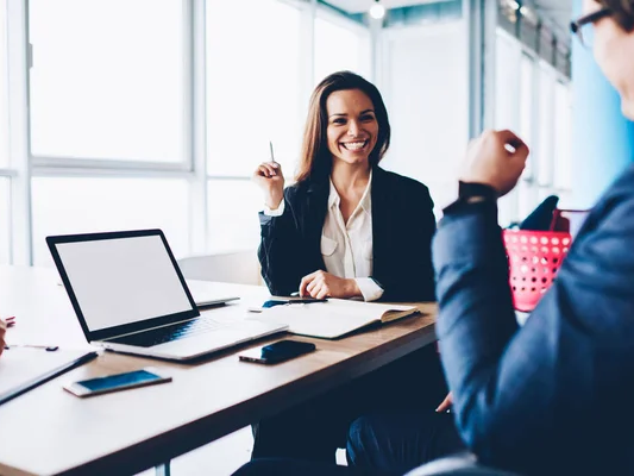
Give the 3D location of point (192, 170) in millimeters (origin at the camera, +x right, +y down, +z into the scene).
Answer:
(-838, -451, 4310)

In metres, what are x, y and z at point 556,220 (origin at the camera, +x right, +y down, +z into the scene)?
(0.67, -0.05, 1.78)

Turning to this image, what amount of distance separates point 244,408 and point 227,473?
162 cm

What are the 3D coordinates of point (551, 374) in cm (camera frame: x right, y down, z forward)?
(20, 12, 54)

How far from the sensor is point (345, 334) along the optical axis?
3.99ft

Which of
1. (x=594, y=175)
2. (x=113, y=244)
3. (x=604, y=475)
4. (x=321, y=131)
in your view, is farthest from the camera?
(x=594, y=175)

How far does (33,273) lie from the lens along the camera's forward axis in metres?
2.21

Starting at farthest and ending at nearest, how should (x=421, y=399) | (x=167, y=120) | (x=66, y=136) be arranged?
(x=167, y=120), (x=66, y=136), (x=421, y=399)

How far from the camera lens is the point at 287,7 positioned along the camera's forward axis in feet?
17.5

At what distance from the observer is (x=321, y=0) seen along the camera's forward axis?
5.84 meters

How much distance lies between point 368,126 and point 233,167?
267 cm

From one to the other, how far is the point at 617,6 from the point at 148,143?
371cm

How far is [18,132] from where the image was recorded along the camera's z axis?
3.17 metres

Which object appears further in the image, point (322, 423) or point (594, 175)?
point (594, 175)

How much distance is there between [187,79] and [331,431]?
311 centimetres

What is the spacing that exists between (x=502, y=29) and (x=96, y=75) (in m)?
4.58

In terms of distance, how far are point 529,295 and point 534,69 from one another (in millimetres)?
7419

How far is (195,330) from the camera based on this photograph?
1.23 meters

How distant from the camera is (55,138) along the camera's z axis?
3.41 meters

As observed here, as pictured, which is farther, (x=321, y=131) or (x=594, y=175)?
(x=594, y=175)

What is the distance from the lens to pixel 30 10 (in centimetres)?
321

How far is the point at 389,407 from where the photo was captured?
1697mm

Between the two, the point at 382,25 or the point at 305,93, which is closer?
the point at 305,93
